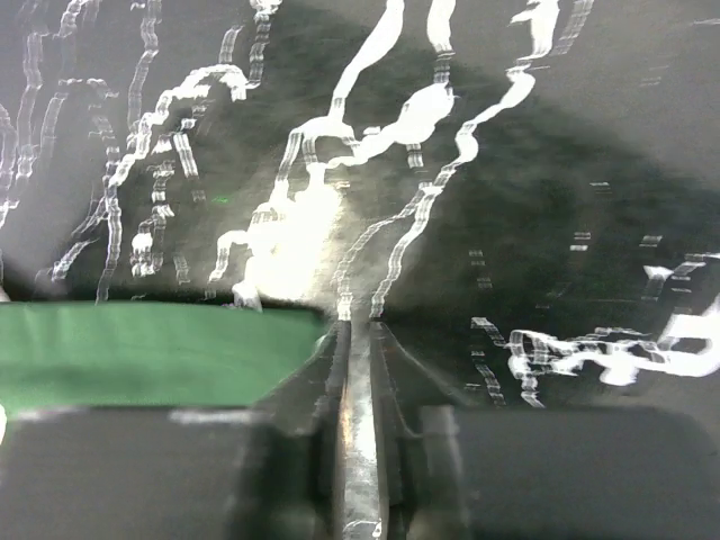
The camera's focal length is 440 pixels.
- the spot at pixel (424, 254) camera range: 14.9cm.
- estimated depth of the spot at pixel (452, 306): 14.8cm.
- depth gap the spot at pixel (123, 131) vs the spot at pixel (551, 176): 5.6cm.
